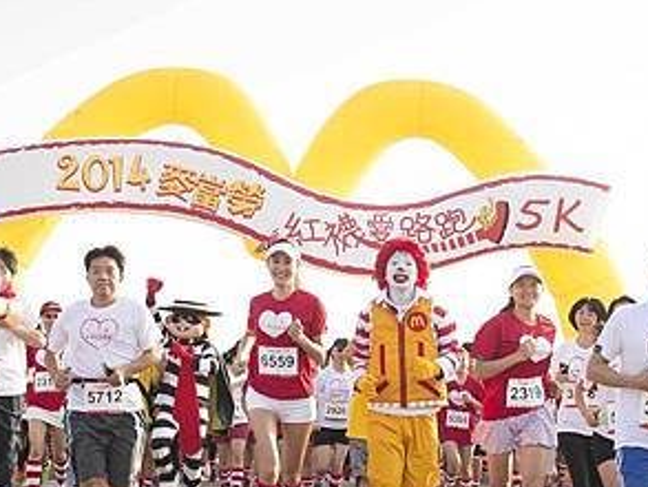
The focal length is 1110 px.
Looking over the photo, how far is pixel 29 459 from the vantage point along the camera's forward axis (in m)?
11.8

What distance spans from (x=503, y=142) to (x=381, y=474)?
13.2 m

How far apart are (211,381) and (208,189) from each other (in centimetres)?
588

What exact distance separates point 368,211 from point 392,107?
1911 mm

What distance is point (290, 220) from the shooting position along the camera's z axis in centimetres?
1880

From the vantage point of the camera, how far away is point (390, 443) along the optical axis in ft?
23.6

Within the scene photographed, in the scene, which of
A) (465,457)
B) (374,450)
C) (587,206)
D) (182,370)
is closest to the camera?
(374,450)

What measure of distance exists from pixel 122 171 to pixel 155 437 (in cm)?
708

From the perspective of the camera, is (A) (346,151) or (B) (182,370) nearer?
(B) (182,370)

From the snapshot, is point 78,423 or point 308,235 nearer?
point 78,423

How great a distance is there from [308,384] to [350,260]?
11.0 m

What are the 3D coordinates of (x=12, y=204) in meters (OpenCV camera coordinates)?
(-5.22, -0.65, 18.51)

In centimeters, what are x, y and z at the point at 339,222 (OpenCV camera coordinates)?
(26, -35, 1899)

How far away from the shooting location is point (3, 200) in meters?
18.5

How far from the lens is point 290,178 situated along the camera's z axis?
19178 millimetres

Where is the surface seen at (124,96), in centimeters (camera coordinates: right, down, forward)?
(-351, -258, 1967)

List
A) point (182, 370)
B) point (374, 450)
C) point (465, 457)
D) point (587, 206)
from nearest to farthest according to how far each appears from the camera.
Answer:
point (374, 450), point (182, 370), point (465, 457), point (587, 206)

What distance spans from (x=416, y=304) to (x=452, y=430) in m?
7.93

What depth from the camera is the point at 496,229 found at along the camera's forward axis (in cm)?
1891

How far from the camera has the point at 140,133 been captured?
65.0ft

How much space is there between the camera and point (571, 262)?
744 inches

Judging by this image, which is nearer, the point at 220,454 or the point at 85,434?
the point at 85,434

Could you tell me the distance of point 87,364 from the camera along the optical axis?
7.56 metres
